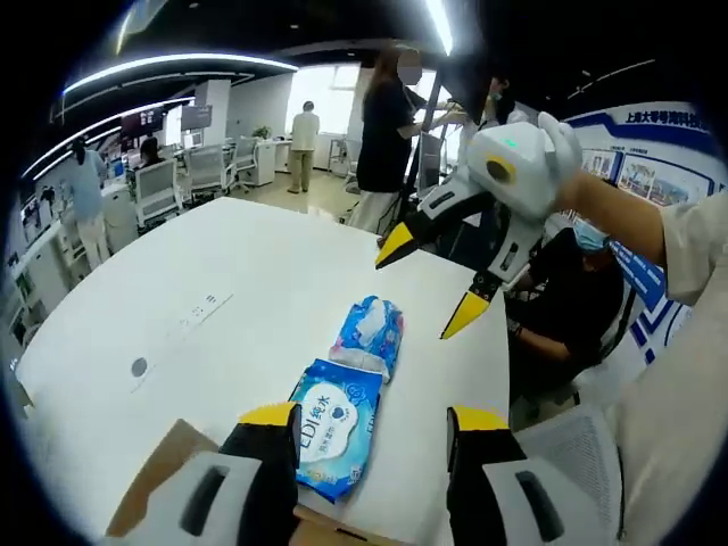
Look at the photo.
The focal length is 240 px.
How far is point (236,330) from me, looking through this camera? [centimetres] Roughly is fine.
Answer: I'd estimate 37 cm.
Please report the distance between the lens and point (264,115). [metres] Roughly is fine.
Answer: Around 3.43 m.
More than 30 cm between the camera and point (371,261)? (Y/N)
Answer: Y
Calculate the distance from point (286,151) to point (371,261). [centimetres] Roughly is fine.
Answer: They're about 416 cm apart.
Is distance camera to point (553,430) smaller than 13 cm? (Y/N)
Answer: N
